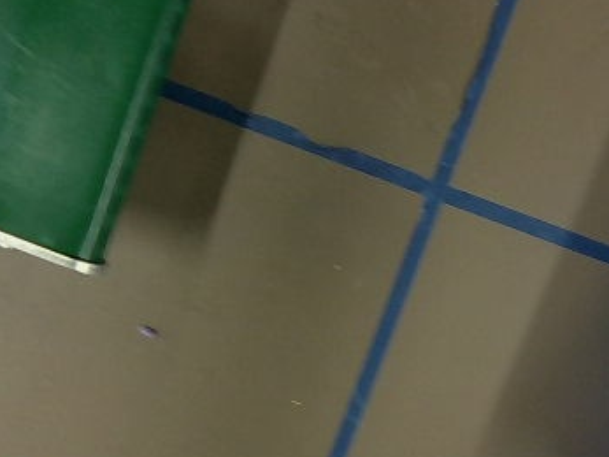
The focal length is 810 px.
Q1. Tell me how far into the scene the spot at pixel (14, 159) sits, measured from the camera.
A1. 0.387 meters.

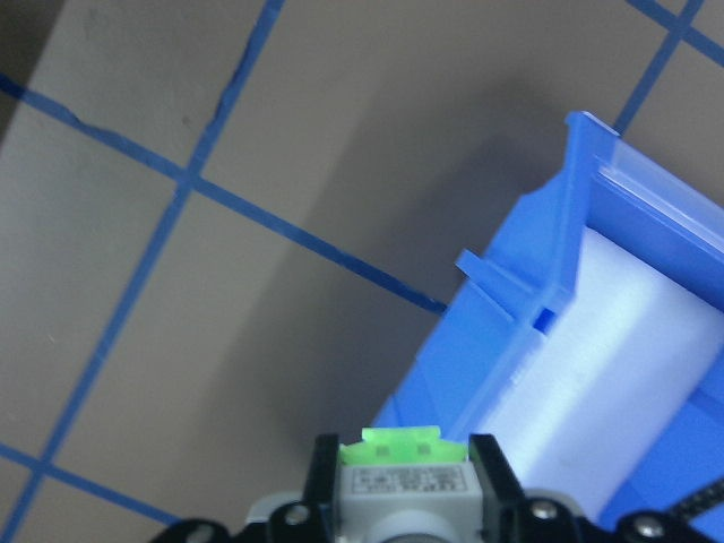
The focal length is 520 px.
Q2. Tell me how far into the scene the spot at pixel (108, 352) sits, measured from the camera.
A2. 0.362 meters.

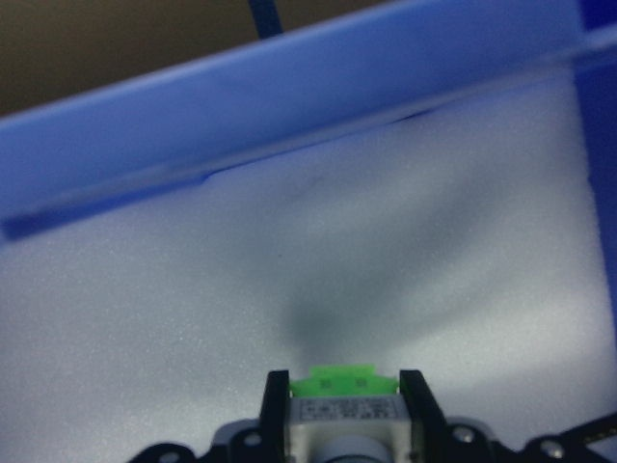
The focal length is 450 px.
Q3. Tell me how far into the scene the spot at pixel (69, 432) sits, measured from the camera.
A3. 0.212 meters.

